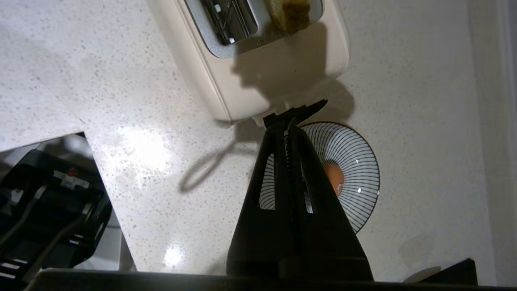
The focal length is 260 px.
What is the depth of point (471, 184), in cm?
45.9
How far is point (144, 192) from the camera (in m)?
0.33
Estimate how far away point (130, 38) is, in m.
0.31
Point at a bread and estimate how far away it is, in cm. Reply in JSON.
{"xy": [286, 14], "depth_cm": 17.4}
